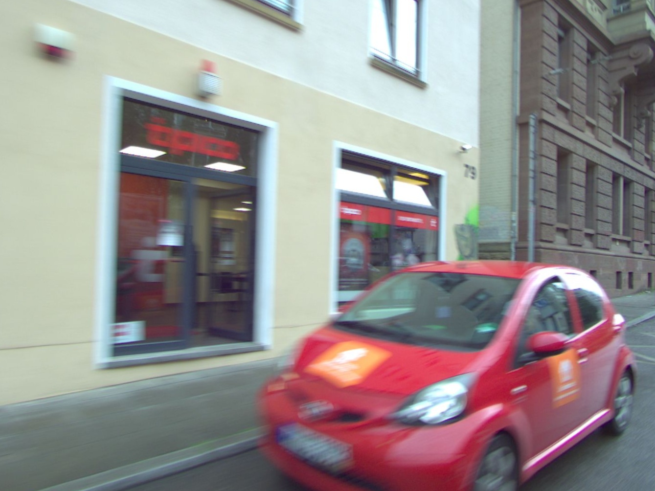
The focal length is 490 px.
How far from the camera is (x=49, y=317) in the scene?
4.41 m

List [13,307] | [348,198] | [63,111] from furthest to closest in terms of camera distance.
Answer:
[348,198] → [63,111] → [13,307]

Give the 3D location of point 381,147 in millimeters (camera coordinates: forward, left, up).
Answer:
(8048, -865, 1538)

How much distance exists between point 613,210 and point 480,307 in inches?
534

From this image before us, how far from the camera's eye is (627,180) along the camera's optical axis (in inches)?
723

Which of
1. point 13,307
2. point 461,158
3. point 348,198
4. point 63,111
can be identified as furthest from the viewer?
point 461,158

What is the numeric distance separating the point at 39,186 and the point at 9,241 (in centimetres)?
57

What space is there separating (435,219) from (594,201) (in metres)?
8.78

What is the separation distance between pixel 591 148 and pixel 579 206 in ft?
5.96

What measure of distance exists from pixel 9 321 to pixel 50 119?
1.88 m

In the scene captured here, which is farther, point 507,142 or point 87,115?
point 507,142

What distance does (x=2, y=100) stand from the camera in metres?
4.17

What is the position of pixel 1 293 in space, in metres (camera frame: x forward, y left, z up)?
(4.14, 2.94, -0.42)

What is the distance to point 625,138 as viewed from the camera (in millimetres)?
17324

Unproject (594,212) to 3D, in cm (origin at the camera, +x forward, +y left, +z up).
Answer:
(1555, -805, 98)

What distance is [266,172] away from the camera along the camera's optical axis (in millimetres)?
6457

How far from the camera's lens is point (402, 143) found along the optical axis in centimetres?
845

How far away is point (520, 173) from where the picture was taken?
42.3 ft

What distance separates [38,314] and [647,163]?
2084 cm

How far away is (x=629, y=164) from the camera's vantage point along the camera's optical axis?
17361mm

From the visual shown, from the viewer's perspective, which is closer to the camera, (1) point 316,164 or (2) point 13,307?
(2) point 13,307

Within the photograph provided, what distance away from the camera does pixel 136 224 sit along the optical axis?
978 centimetres

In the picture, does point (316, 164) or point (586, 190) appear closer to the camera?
point (316, 164)
